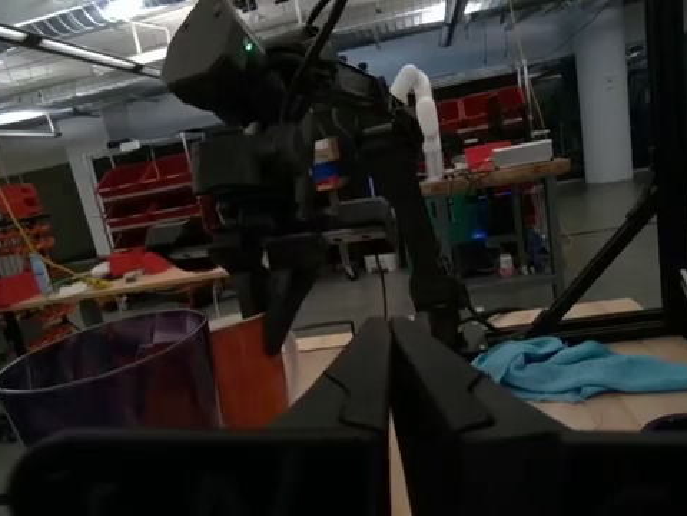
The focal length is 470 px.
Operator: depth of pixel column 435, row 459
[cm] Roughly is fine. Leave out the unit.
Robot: 7
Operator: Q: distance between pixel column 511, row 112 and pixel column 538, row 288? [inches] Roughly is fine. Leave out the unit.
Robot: 57
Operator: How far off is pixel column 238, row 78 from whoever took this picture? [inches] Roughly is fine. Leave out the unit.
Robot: 12
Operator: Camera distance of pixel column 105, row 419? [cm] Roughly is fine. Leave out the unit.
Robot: 20
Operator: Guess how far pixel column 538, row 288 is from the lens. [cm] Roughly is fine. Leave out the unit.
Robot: 295
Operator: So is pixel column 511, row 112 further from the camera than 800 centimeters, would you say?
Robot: No
